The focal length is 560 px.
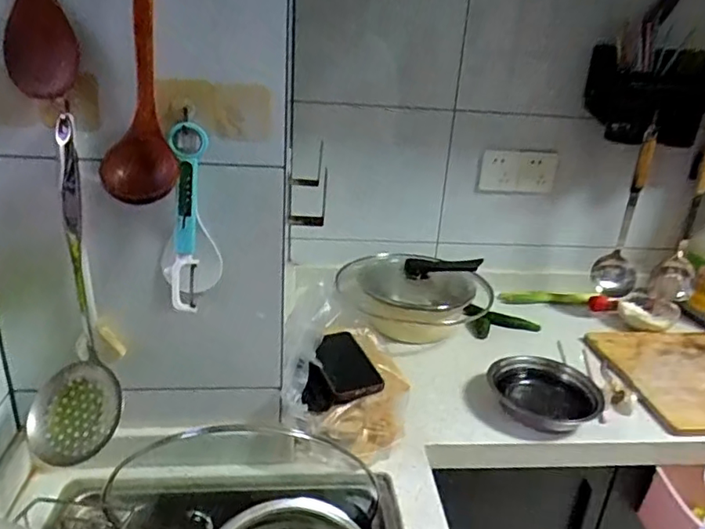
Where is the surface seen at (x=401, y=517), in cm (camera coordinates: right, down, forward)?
(6.1, 31.5, 70.2)

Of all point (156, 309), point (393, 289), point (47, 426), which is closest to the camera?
point (47, 426)

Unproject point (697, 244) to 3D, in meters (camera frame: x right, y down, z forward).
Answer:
(0.764, -0.043, 1.244)

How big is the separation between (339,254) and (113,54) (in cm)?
75.4

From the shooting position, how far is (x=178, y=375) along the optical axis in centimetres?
81.3

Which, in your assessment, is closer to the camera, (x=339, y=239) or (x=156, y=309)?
(x=156, y=309)

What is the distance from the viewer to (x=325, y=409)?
2.602 ft

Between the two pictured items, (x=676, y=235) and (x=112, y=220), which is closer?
(x=112, y=220)

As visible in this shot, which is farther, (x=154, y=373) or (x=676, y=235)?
(x=676, y=235)

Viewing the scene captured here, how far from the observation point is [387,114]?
119.7 cm

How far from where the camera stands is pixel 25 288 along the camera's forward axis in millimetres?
683

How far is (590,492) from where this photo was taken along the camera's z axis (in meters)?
0.962

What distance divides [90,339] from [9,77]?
0.290 meters

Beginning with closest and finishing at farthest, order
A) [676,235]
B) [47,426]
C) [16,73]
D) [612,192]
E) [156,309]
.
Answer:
[16,73] < [47,426] < [156,309] < [612,192] < [676,235]

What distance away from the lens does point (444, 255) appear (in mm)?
1325

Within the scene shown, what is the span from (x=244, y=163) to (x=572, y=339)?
84.6cm

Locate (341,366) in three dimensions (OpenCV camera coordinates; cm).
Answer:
(-1.9, 16.8, 93.1)

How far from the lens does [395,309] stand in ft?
3.347

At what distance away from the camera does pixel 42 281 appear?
0.685m

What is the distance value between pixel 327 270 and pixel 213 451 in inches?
23.23

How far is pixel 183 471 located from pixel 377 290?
48.8cm

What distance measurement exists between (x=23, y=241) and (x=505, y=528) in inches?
34.83

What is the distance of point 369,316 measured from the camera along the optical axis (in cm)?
102.6
